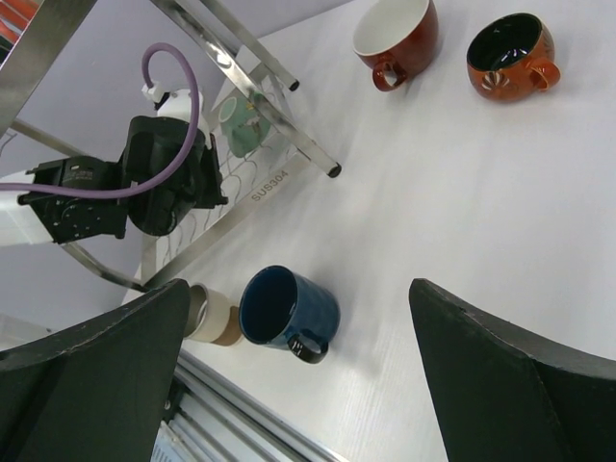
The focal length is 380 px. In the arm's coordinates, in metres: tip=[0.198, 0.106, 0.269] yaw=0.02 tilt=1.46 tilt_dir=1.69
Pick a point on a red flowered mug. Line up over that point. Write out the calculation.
Red flowered mug: at (525, 69)
Where the gripper would land: (487, 381)
Offset right in the image ~ 0.116 m
Offset up in the image ~ 0.271 m
Image right, in the arm's axes = (cos(yaw), sin(yaw)) = (cos(0.02), sin(0.02)) = (1.000, 0.020)
Image up, in the arm's axes = (-sin(yaw), cos(yaw)) = (-0.020, 1.000)
Move = offset right * image right + offset up * image up = 0.116 * (1.000, 0.020) + 0.271 * (-0.020, 1.000) = (0.111, 0.273) m
Target = tip + move = (0.198, 0.106) + (0.111, 0.273) = (0.309, 0.379) m
Length of the move = sqrt(0.111**2 + 0.273**2) = 0.295 m
Lined up to begin with (within 0.02 m)? 0.295 >= 0.02, so no
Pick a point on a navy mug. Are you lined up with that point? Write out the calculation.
Navy mug: at (281, 295)
Where the gripper would land: (487, 381)
Offset right in the image ~ -0.208 m
Offset up in the image ~ 0.118 m
Image right, in the arm's axes = (cos(yaw), sin(yaw)) = (cos(0.02), sin(0.02)) = (1.000, 0.020)
Image up, in the arm's axes = (-sin(yaw), cos(yaw)) = (-0.020, 1.000)
Move = offset right * image right + offset up * image up = -0.208 * (1.000, 0.020) + 0.118 * (-0.020, 1.000) = (-0.210, 0.114) m
Target = tip + move = (0.198, 0.106) + (-0.210, 0.114) = (-0.012, 0.220) m
Length of the move = sqrt((-0.210)**2 + 0.114**2) = 0.239 m
Lined up (within 0.02 m)? 0.239 >= 0.02, so no
